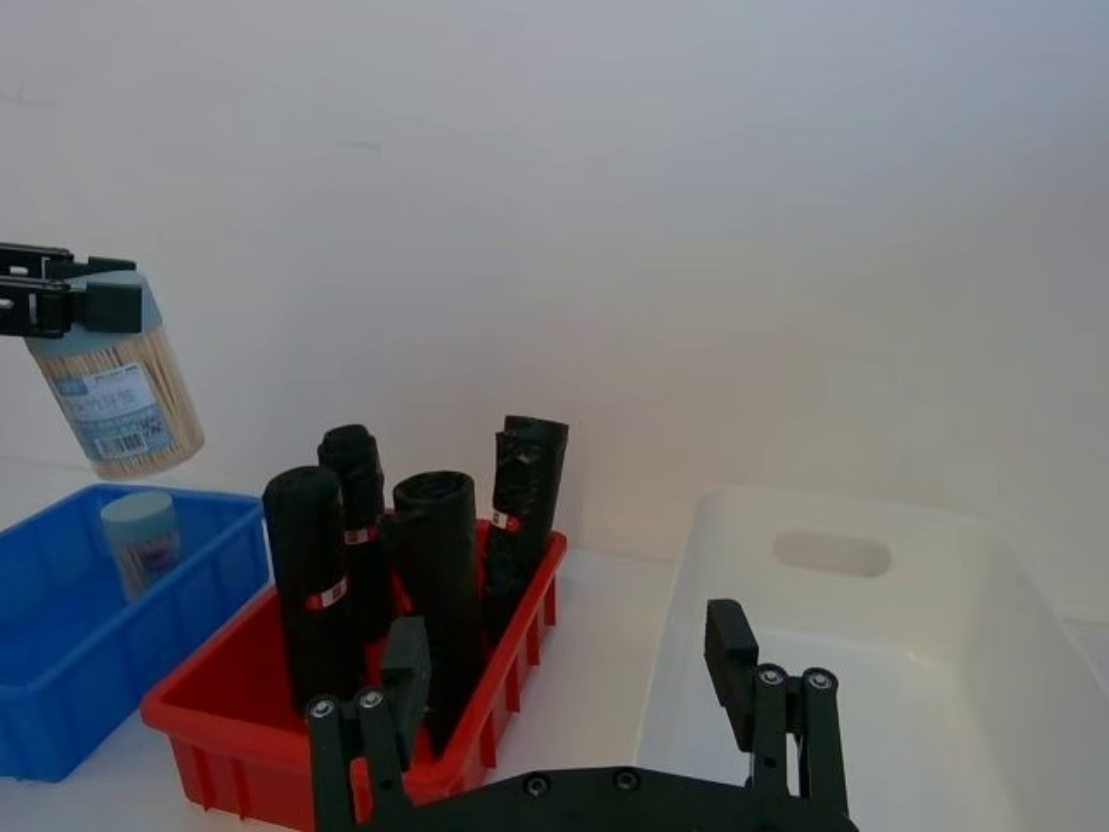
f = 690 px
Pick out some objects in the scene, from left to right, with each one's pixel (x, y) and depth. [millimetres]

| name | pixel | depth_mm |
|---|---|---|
| blue plastic basket | [77, 659] | 384 |
| red plastic basket | [238, 742] | 330 |
| black plastic bag roll | [302, 507] | 381 |
| black plastic bag roll | [350, 451] | 459 |
| black plastic bag roll | [432, 529] | 378 |
| black plastic bag roll | [531, 451] | 475 |
| white plastic bin | [966, 704] | 431 |

